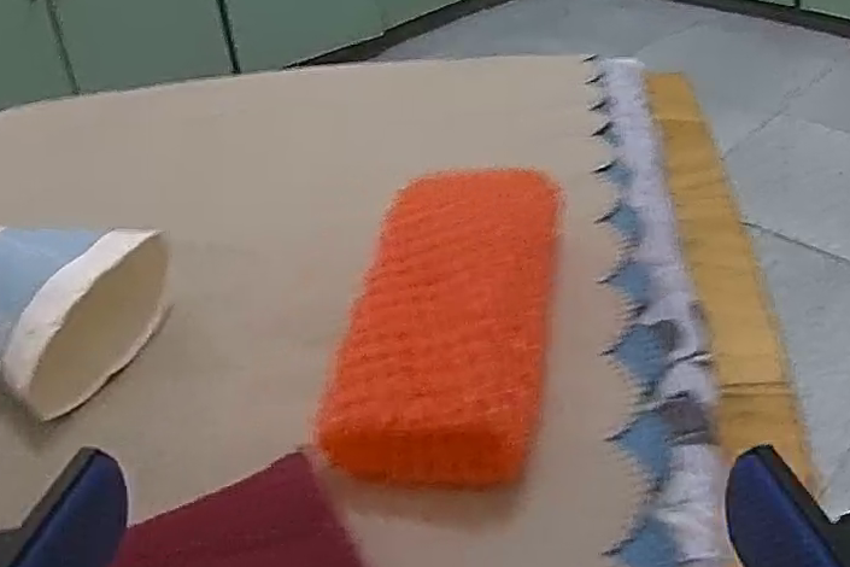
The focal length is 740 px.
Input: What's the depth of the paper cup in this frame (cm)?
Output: 21.9
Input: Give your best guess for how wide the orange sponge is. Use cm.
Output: 5.9
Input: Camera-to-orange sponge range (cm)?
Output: 18.9
